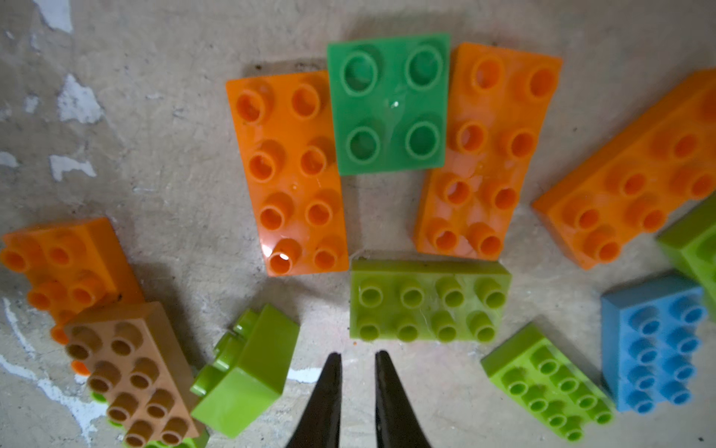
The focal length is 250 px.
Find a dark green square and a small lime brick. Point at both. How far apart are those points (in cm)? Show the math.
Dark green square: at (388, 103), depth ≈ 6.8 cm
Small lime brick: at (247, 372), depth ≈ 8.5 cm
Offset across the image ≈ 9.0 cm
Depth offset = 8.5 - 6.8 = 1.7 cm
Distance = sqrt(offset across the image^2 + depth offset^2) = sqrt(9.0^2 + 1.7^2) = 9.2 cm
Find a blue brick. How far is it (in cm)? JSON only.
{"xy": [655, 344], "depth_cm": 11.0}
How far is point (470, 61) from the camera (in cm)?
7.3
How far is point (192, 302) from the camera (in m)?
0.11
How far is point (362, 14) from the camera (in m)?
0.08
